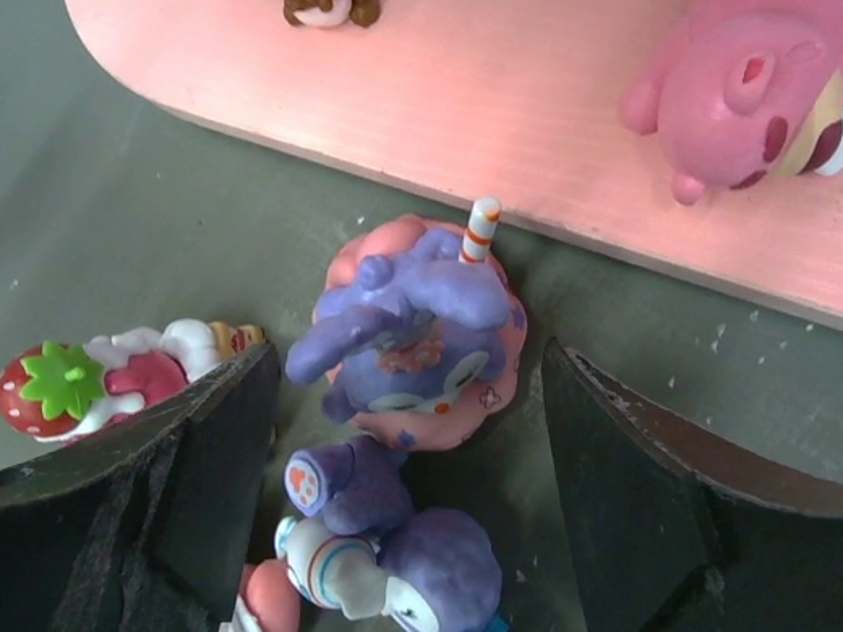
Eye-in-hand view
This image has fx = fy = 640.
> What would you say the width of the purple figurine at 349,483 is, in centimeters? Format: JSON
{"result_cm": 2.8}
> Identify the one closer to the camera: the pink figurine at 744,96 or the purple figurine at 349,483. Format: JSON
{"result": "pink figurine"}
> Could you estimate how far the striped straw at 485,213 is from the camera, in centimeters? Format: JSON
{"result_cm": 13.6}
